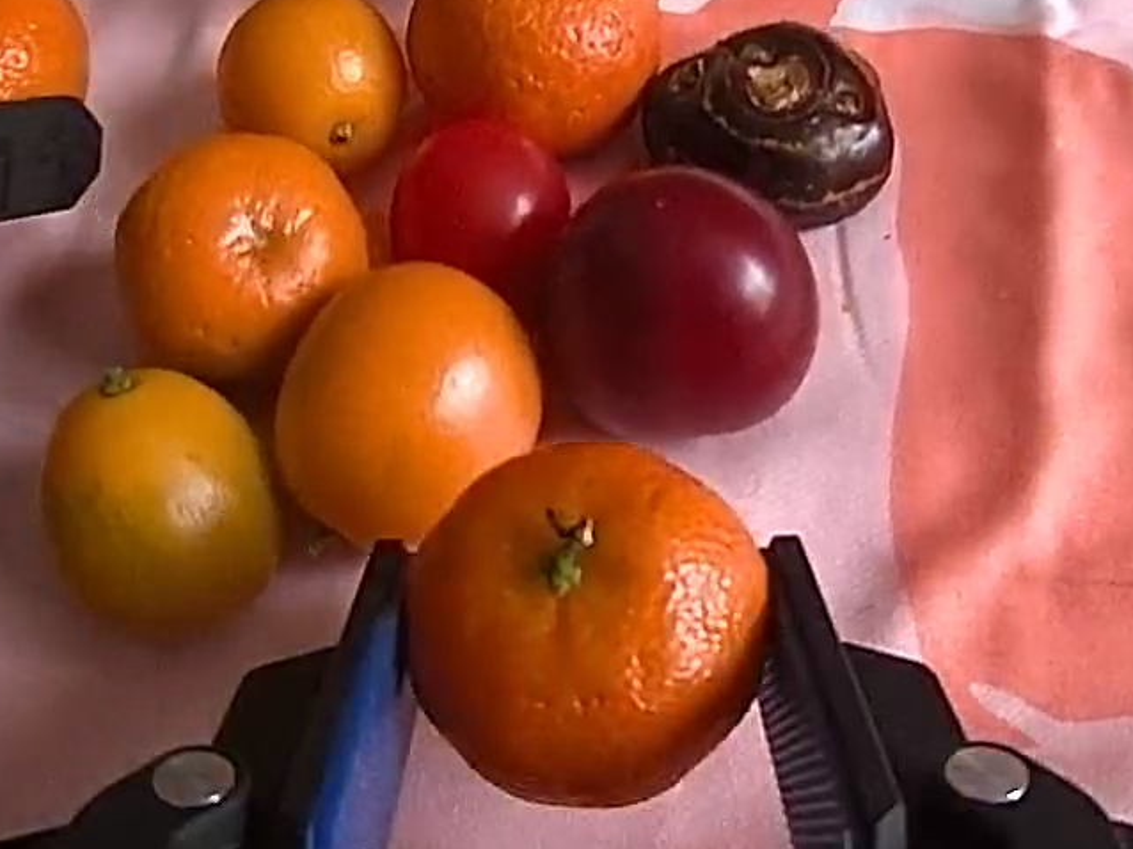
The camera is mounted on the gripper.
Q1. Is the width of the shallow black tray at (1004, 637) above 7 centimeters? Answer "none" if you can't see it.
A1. none

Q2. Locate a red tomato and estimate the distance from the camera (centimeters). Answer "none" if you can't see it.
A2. (482, 206), 16.5 centimeters

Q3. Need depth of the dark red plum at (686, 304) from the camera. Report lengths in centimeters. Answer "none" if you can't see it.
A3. I'd say 14.4 centimeters.

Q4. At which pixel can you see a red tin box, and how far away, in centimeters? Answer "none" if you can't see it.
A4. none

